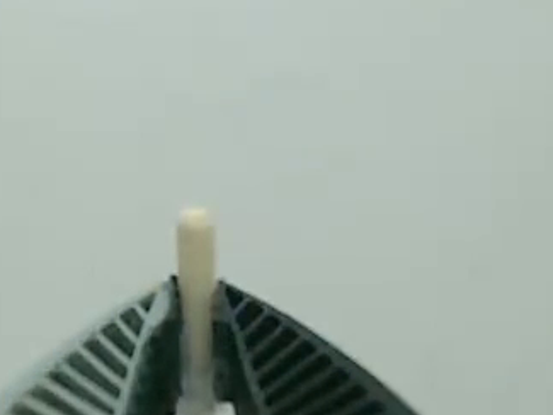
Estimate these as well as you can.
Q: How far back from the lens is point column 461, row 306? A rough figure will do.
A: 458 mm
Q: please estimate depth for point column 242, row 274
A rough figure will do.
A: 475 mm
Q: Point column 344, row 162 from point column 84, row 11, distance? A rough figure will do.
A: 189 mm
